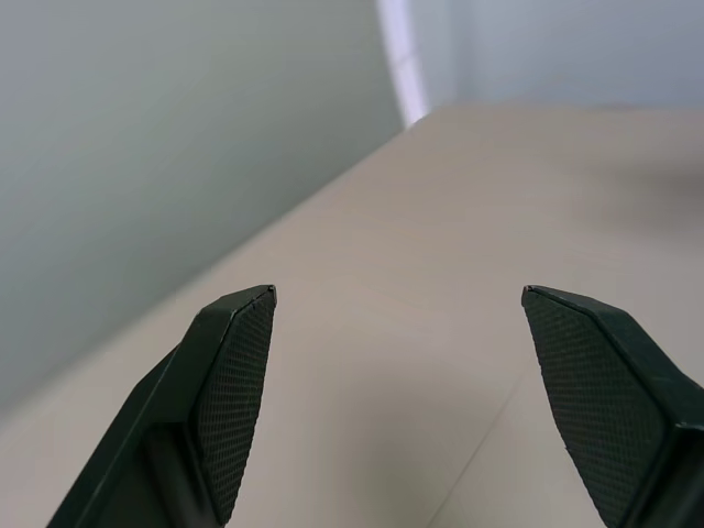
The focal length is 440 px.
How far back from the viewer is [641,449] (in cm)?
6.2

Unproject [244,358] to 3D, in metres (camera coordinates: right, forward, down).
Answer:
(-0.020, 0.080, 0.017)

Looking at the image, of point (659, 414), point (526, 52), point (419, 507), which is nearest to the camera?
point (659, 414)

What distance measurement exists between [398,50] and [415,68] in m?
0.058

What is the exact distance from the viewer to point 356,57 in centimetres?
83.2

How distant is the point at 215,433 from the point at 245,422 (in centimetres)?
1.5

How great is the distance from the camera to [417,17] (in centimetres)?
88.9

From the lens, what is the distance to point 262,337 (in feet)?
0.306

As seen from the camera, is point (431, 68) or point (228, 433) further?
point (431, 68)

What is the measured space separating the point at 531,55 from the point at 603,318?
0.911 m

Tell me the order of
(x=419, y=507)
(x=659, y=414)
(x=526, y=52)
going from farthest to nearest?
1. (x=526, y=52)
2. (x=419, y=507)
3. (x=659, y=414)

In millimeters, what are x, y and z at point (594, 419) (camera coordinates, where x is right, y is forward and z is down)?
(42, 74, 27)

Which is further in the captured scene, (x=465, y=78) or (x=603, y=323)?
(x=465, y=78)

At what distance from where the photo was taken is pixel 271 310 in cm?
10.1

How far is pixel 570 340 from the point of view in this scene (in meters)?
0.082

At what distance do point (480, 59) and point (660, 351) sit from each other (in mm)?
941

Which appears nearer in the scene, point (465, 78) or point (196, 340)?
point (196, 340)

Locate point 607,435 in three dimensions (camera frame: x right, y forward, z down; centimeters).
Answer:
(4.2, 7.0, 2.8)

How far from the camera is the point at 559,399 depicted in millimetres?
87

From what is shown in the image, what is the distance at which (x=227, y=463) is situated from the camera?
0.071 metres

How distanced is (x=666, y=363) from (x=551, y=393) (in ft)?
0.098

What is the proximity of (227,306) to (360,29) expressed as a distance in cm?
87.4

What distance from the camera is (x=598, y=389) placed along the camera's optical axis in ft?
0.237
